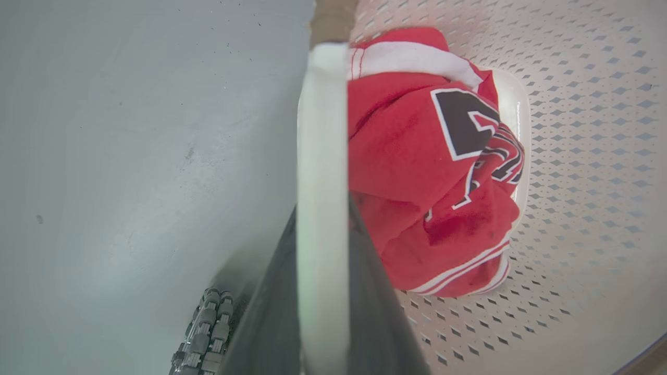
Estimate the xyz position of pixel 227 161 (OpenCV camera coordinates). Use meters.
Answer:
(-0.162, -0.028, 0.394)

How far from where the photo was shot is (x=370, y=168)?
164mm

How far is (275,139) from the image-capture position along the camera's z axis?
403mm

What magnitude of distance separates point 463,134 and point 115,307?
0.534 m

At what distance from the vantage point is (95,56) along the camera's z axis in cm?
34.5

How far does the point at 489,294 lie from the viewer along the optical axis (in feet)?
0.803

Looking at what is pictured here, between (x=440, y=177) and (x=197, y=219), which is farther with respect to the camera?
(x=197, y=219)

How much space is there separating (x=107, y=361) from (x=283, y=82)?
0.538 meters

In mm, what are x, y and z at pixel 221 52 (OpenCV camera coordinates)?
(-165, -189, 375)

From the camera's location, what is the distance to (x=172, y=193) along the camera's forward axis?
0.382 m

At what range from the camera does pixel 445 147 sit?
156mm

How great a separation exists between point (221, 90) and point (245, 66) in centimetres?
5.1

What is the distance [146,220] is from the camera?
0.379 meters

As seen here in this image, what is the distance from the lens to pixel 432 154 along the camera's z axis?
15.6 cm

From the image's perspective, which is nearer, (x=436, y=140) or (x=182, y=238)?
(x=436, y=140)

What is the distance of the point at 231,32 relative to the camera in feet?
1.230

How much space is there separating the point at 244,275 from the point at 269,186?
0.156 metres

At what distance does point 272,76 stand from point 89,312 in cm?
46.8

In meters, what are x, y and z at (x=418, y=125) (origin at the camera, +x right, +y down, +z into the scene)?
(0.054, -0.034, 0.160)

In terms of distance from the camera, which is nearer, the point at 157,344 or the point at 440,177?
the point at 440,177

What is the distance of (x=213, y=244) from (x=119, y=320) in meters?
0.194
